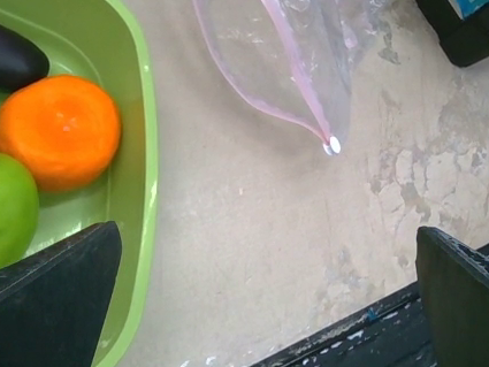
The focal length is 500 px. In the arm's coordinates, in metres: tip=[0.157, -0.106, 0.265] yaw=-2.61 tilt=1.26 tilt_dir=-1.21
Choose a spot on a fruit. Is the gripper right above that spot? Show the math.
Fruit: pixel (59, 121)
Spot straight below the gripper: (132, 289)
Offset right in the image ≈ -0.056 m
Offset up in the image ≈ 0.105 m
Image right, in the arm's axes = (cos(yaw), sin(yaw)) = (cos(-2.61), sin(-2.61)) = (-0.862, -0.507)
Image up, in the arm's axes = (-sin(yaw), cos(yaw)) = (0.507, -0.862)
Move = offset right * image right + offset up * image up = -0.056 * (-0.862, -0.507) + 0.105 * (0.507, -0.862) = (0.102, -0.062) m
New position = tip + move = (0.157, -0.106) + (0.102, -0.062) = (0.259, -0.168) m
Distance to move = sqrt(0.102^2 + (-0.062)^2) = 0.119 m
Lined up (within 0.02 m)? 0.119 >= 0.02, so no
